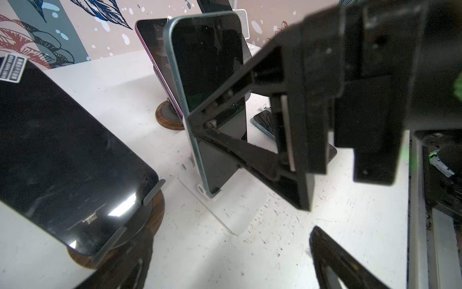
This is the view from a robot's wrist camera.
Q1. Quick check: fingertips to the white stand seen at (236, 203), along the approach axis, how far? Answer in mm.
A1. 85

Q2. The phone seen at (202, 38): lateral and vertical shift needed to align the TCP? Answer in mm. Use signs: + is right and down.
A2. (-17, -96)

Q3. Along the gripper's forward direction, how far do the fingertips have left to the phone seen at (202, 38)? Answer in mm.
A3. 65

